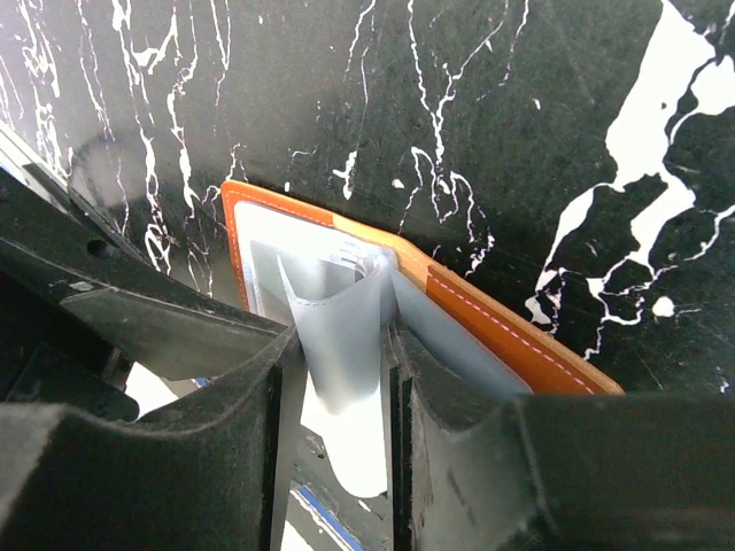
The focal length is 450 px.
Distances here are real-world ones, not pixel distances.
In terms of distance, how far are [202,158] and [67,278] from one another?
0.08 m

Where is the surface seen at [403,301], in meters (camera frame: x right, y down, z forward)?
(0.010, 0.006, 0.133)

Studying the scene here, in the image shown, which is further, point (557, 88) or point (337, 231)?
point (337, 231)

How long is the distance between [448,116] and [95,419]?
9.9 centimetres

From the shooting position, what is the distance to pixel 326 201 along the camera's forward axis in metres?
0.15

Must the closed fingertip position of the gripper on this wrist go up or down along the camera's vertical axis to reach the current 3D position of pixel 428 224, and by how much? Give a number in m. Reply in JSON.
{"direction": "up", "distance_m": 0.032}

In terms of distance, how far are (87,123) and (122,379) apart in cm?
16.3

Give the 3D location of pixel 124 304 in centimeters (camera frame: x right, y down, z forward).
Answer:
(-8.0, 0.8, 14.7)

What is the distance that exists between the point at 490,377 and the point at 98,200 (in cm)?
29.1

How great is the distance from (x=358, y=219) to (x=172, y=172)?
11.8 centimetres

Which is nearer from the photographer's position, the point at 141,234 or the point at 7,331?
the point at 7,331

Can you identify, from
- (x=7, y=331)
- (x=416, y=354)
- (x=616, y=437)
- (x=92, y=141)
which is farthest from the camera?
(x=92, y=141)

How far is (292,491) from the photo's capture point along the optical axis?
274 millimetres

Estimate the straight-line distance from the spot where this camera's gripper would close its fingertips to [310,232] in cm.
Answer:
3.4

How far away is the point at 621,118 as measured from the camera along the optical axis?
0.09 m

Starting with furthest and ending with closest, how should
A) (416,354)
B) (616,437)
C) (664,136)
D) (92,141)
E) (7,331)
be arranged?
(92,141), (7,331), (416,354), (664,136), (616,437)

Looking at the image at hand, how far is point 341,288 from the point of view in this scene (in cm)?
14.1

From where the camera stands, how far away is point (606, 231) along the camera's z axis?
9.7 cm

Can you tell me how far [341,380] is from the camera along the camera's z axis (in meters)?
0.14

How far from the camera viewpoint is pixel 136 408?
180 millimetres

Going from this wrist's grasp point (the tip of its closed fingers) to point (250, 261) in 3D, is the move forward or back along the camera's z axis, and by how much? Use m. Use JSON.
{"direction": "forward", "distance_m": 0.025}

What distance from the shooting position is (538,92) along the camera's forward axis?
95 mm

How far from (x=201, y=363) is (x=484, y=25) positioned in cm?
14.6

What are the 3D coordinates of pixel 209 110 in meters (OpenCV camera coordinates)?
(-0.062, -0.066, 0.175)

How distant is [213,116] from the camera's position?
175 mm

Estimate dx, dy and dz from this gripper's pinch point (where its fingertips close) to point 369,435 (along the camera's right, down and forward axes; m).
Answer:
(0.008, 0.037, 0.008)
